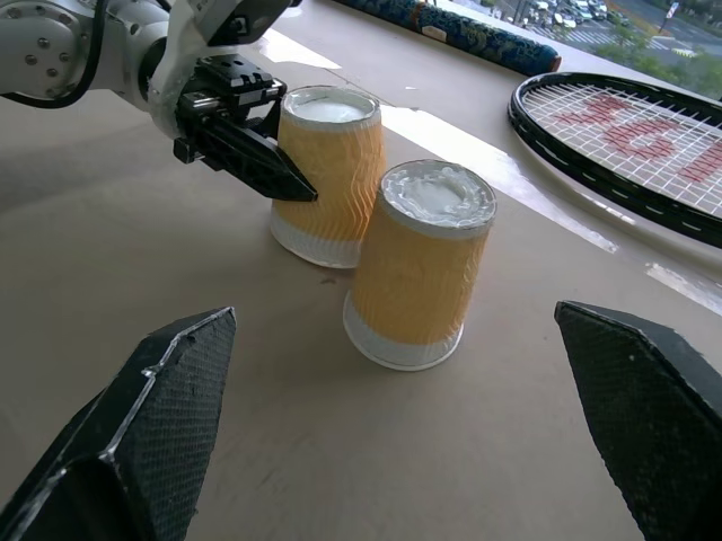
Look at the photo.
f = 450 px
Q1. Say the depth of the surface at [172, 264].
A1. 25.1 centimeters

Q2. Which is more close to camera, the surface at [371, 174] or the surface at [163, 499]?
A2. The surface at [163, 499]

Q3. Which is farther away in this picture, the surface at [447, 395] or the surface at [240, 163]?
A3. The surface at [240, 163]

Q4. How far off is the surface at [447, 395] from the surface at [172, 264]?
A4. 16.5 centimeters

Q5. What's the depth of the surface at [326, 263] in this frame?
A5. 26.0 centimeters

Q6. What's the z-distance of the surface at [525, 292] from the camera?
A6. 25.5 centimeters

